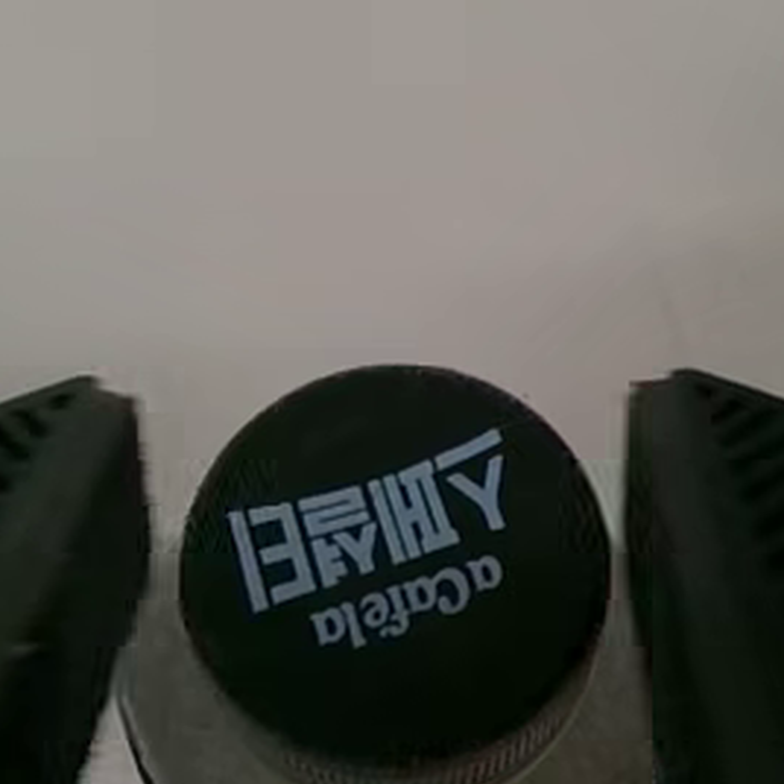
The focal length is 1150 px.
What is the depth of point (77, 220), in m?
0.32
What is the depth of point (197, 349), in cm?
30.3
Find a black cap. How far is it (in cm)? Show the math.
Pixel: (396, 539)
Edges: (247, 424), (554, 731)
Size in pixels = √((554 − 247)² + (731 − 424)²) = 434 px
Actual size ≈ 4.0 cm
Depth = focal length × actual size / size in pixels = 1150 × 4.0 / 434 = 10.6 cm
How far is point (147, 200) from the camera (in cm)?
32.6
